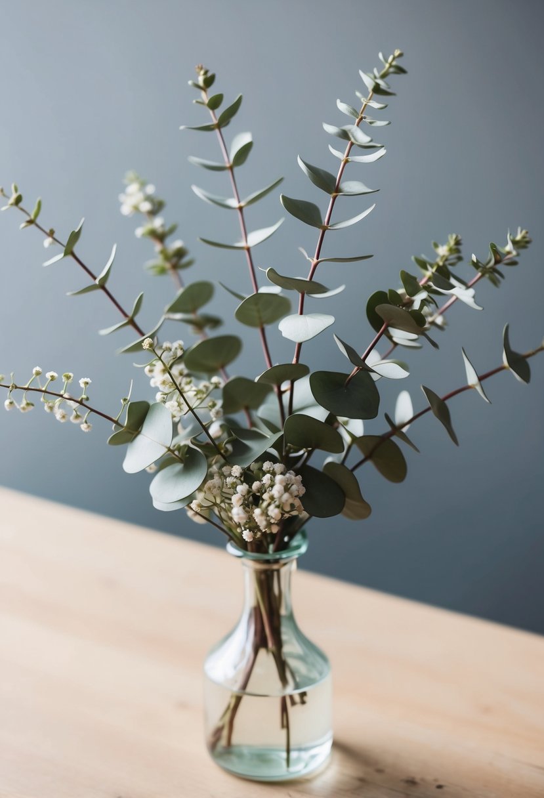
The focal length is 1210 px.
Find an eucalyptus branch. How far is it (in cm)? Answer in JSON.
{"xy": [442, 399], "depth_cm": 68.0}
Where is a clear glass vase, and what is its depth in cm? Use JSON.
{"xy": [269, 680], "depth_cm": 75.1}
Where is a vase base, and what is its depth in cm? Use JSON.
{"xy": [273, 760], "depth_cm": 76.7}
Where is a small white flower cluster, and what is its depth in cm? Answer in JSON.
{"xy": [251, 498], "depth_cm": 67.3}
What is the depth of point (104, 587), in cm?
102.4
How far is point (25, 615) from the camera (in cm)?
96.6
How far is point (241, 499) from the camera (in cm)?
66.5
